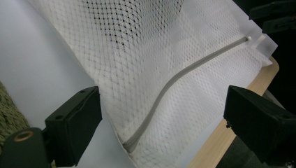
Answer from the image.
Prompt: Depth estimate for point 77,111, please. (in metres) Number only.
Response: 0.072

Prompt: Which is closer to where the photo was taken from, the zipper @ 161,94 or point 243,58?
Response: zipper @ 161,94

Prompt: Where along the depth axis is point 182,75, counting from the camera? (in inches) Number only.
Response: 10.4

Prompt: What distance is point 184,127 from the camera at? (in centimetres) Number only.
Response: 22.5

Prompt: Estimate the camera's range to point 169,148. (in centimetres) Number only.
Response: 20.6

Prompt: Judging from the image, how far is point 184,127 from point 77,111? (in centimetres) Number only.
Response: 18.4

